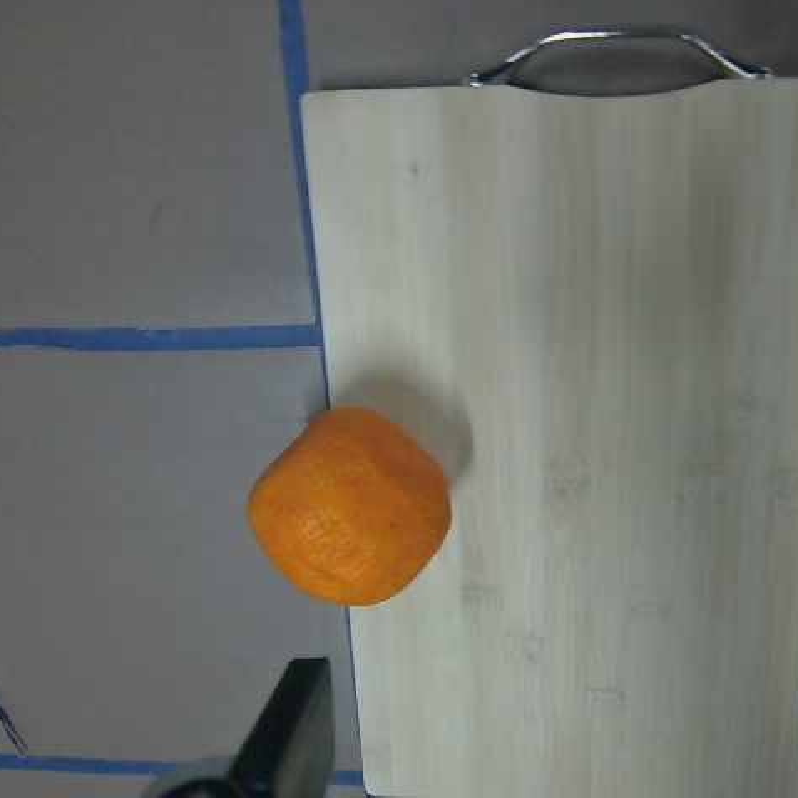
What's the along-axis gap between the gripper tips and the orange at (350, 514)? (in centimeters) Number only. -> 11.7
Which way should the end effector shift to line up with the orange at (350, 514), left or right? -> left
